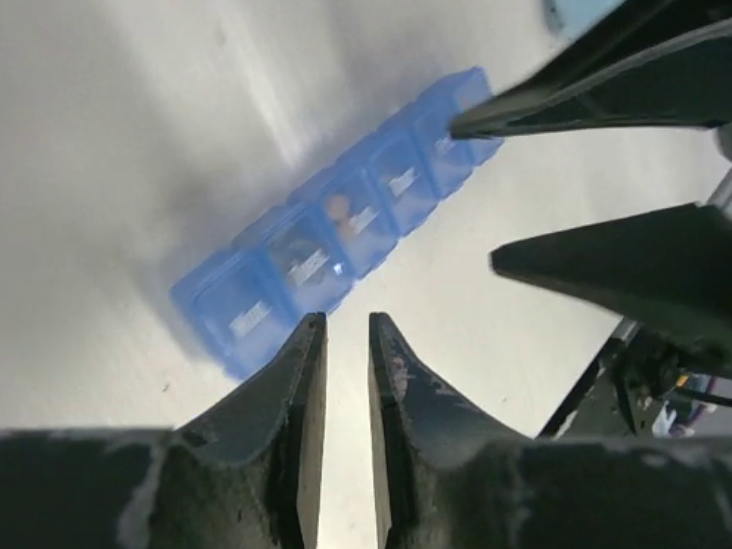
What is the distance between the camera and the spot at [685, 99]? 12.2 cm
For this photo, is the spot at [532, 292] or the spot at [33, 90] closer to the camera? the spot at [33, 90]
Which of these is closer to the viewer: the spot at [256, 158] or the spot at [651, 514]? the spot at [651, 514]
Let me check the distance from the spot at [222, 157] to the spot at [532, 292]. 21.1 cm
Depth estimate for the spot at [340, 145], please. 23.2 cm
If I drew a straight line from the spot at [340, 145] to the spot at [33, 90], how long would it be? 11.2 cm
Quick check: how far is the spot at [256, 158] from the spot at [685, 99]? 13.8 cm
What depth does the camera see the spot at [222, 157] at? 19.8 cm
